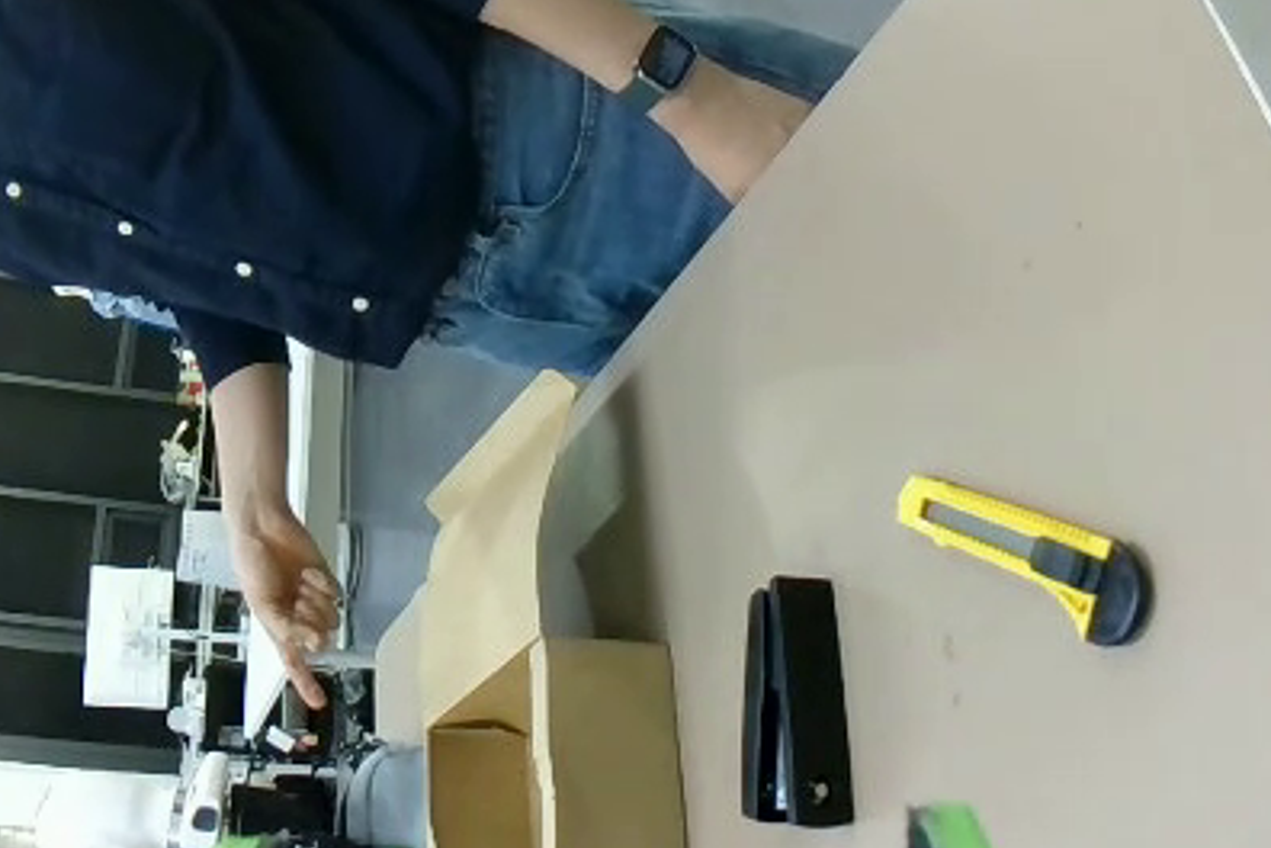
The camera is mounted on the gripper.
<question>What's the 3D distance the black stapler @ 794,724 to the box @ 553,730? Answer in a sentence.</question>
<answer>The actual distance between the black stapler @ 794,724 and the box @ 553,730 is close to 0.169 metres.</answer>
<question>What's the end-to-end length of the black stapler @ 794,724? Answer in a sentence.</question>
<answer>In the real world, the longest dimension of the black stapler @ 794,724 is about 0.117 metres.</answer>
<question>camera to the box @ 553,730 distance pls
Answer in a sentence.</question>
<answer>The box @ 553,730 is at a depth of 0.649 metres.</answer>
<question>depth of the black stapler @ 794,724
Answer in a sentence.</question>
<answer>Along the camera's viewing axis, the black stapler @ 794,724 is 0.524 metres out.</answer>
